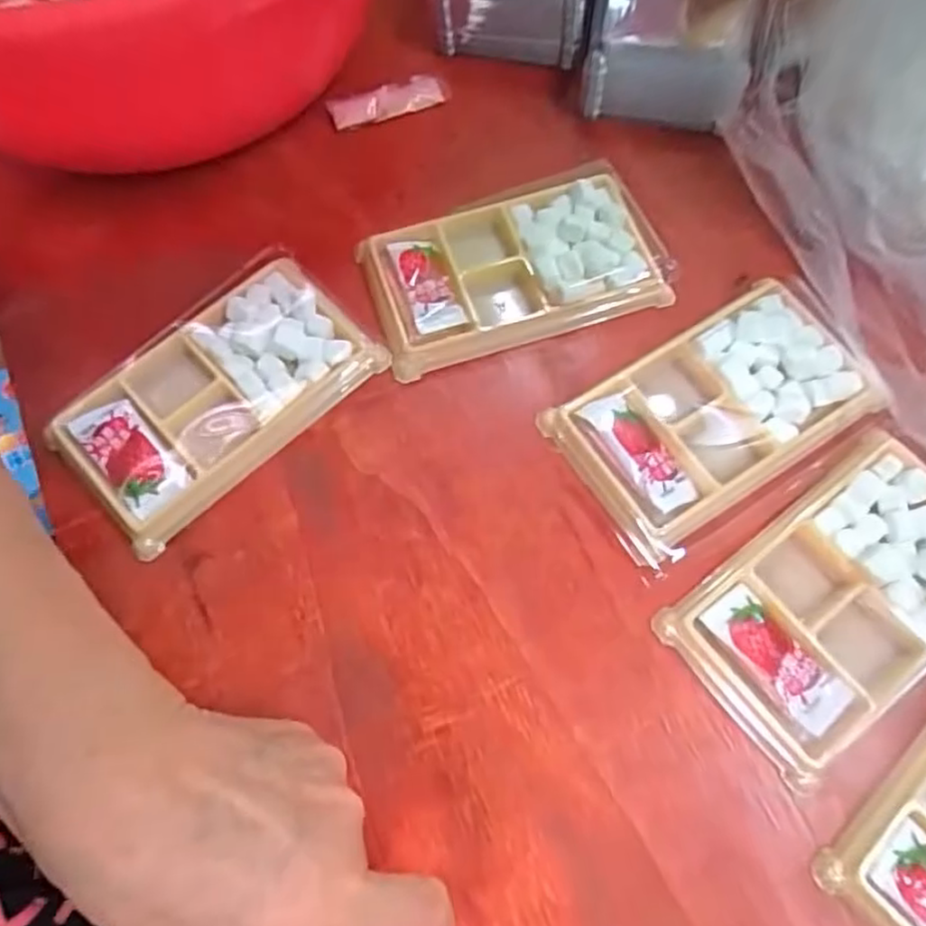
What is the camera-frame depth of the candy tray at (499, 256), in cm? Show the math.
Edges: (380, 323), (657, 234)
Real size across the view ≈ 13.6 cm
Apparent size = √((657 - 380)² + (323 - 234)²) = 291 px
Focal length ≈ 690 px
Distance = focal length × real size / apparent size = 690 × 13.6 / 291 = 32.2 cm
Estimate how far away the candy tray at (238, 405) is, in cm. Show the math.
Edges: (94, 495), (332, 299)
Real size across the view ≈ 13.7 cm
Apparent size = √((332 - 94)² + (495 - 299)²) = 308 px
Distance = focal length × real size / apparent size = 690 × 13.7 / 308 = 30.7 cm
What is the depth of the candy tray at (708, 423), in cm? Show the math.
Edges: (594, 496), (827, 326)
Real size across the view ≈ 12.4 cm
Apparent size = √((827 - 594)² + (496 - 326)²) = 288 px
Distance = focal length × real size / apparent size = 690 × 12.4 / 288 = 29.7 cm
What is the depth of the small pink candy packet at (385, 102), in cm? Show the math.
Edges: (331, 119), (443, 86)
Real size across the view ≈ 6.3 cm
Apparent size = √((443 - 331)² + (119 - 86)²) = 117 px
Distance = focal length × real size / apparent size = 690 × 6.3 / 117 = 37.2 cm
